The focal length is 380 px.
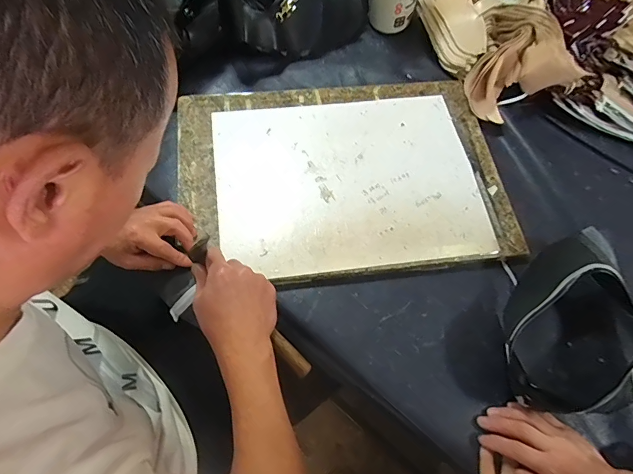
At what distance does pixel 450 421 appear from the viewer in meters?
0.474

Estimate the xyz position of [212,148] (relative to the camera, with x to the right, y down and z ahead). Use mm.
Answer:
(-160, -136, 583)

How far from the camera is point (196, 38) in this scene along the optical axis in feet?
1.964

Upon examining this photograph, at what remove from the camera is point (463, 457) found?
1.509 ft

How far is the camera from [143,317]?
0.632 meters

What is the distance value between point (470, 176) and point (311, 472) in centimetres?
89.1

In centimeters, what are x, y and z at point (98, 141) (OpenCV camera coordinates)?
(-11.2, -4.9, 19.1)

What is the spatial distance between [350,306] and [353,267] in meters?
0.053

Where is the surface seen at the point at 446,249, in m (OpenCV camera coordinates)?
(0.181, 0.017, 0.553)

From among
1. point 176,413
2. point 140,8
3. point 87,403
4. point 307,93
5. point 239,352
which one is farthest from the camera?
point 307,93

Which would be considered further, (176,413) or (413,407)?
(176,413)

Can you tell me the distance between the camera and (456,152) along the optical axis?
2.019 ft

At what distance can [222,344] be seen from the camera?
36.9 cm

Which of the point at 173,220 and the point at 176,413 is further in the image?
the point at 176,413

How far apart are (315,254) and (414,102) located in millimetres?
315

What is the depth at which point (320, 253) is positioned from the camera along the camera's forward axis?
0.530 m

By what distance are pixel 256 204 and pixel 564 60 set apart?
517 mm

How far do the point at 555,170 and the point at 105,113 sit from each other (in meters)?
0.654

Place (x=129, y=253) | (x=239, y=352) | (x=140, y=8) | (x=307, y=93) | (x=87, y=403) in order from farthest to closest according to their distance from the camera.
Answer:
(x=307, y=93), (x=129, y=253), (x=239, y=352), (x=87, y=403), (x=140, y=8)

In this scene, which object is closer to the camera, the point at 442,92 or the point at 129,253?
the point at 129,253

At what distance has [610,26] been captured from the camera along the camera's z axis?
2.163ft

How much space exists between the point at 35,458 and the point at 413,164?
21.73 inches

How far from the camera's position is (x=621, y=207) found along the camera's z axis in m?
0.604
